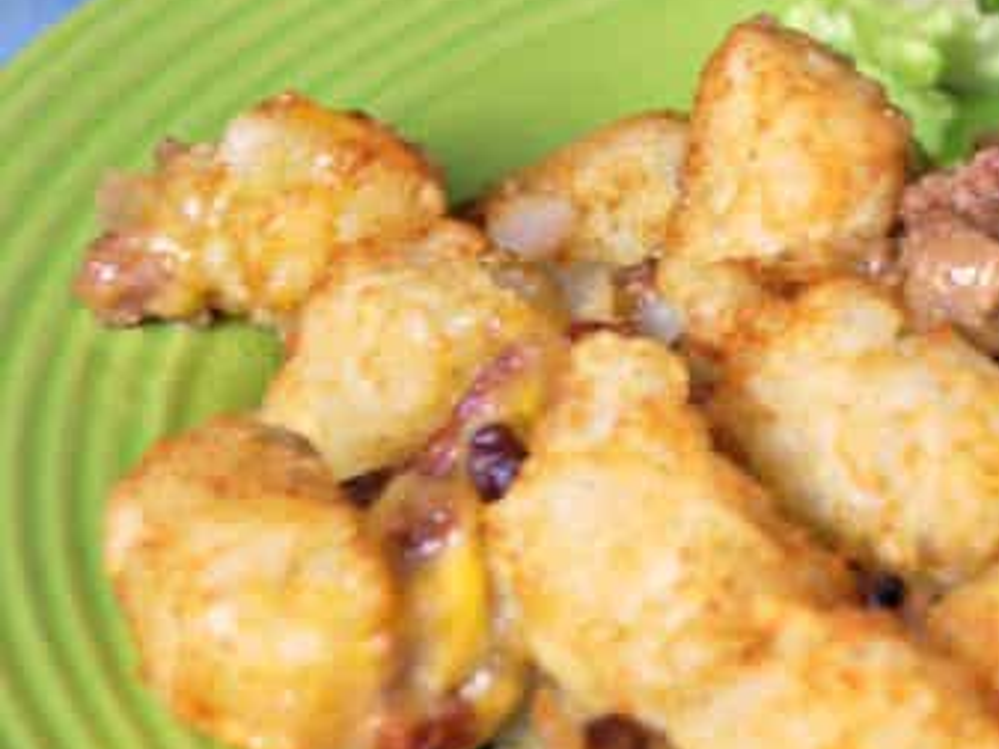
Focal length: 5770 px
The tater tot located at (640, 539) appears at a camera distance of 414 millimeters.
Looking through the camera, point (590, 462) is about 419 millimeters away.
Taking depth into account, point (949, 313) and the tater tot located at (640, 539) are 42 millimeters apart.
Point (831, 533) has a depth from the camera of 433 millimeters.
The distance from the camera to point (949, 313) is 446 millimeters.
